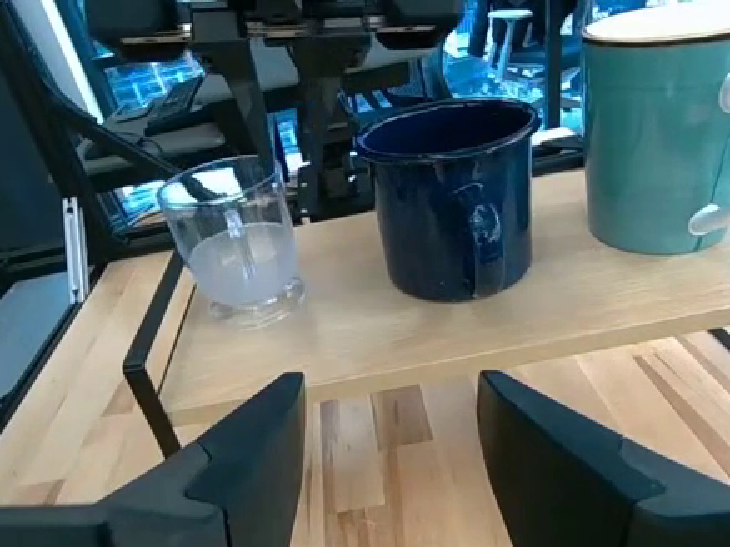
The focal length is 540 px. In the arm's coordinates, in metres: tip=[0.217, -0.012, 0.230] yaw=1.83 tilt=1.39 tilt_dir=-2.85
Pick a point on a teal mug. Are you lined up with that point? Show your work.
Teal mug: pixel (687, 75)
Going straight down, the gripper lands: below the image
Gap right in the image ~ 0.153 m
Gap up in the image ~ 0.185 m
Image right, in the arm's axes = (cos(yaw), sin(yaw)) = (cos(1.83), sin(1.83)) = (-0.256, 0.967)
Image up, in the arm's axes = (-sin(yaw), cos(yaw)) = (-0.967, -0.256)
Move = gap right * image right + gap up * image up = 0.153 * (-0.256, 0.967) + 0.185 * (-0.967, -0.256) = (-0.218, 0.101) m
Target = tip + move = (0.217, -0.012) + (-0.218, 0.101) = (-0.001, 0.089) m
Distance to move = sqrt((-0.218)**2 + 0.101**2) = 0.240 m
Lined up (within 0.02 m)? 0.240 >= 0.02, so no
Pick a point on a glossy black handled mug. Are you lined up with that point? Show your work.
Glossy black handled mug: pixel (475, 259)
Going straight down, the gripper lands: below the image
Gap right in the image ~ 0.045 m
Gap up in the image ~ 0.163 m
Image right, in the arm's axes = (cos(yaw), sin(yaw)) = (cos(1.83), sin(1.83)) = (-0.256, 0.967)
Image up, in the arm's axes = (-sin(yaw), cos(yaw)) = (-0.967, -0.256)
Move = gap right * image right + gap up * image up = 0.045 * (-0.256, 0.967) + 0.163 * (-0.967, -0.256) = (-0.169, 0.002) m
Target = tip + move = (0.217, -0.012) + (-0.169, 0.002) = (0.048, -0.010) m
Distance to move = sqrt((-0.169)**2 + 0.002**2) = 0.169 m
Lined up (within 0.02 m)? 0.169 >= 0.02, so no
